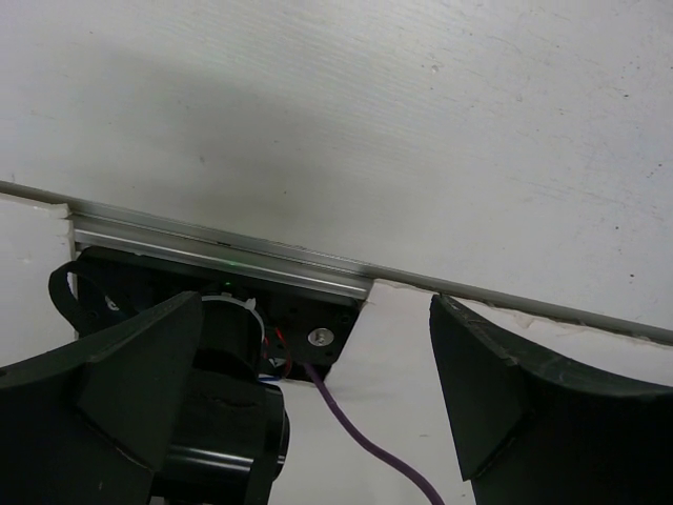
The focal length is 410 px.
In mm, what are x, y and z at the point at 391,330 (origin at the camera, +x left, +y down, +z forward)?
(-51, 60, 335)

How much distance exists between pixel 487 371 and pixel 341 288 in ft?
0.704

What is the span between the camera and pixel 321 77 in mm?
223

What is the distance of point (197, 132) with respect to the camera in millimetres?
236

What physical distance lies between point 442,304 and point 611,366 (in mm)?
341

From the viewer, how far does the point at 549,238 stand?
0.295m

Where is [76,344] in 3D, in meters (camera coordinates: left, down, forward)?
(0.058, 0.020, 0.094)

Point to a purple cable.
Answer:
[371,449]

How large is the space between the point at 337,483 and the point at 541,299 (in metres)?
0.322

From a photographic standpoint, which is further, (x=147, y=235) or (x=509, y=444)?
(x=147, y=235)

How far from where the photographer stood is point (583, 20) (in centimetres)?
21.3

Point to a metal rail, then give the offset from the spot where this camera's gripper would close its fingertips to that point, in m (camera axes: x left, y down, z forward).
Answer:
[210, 247], offset (0.076, -0.023, 0.135)

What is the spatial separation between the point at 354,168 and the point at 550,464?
20.8 cm

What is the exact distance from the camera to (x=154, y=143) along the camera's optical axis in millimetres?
239

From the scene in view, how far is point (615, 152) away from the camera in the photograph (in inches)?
10.16

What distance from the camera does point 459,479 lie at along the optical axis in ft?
1.589

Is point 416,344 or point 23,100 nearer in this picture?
point 23,100

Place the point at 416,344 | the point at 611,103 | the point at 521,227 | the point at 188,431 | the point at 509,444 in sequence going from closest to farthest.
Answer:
the point at 509,444 < the point at 188,431 < the point at 611,103 < the point at 521,227 < the point at 416,344

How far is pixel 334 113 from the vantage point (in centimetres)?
23.5
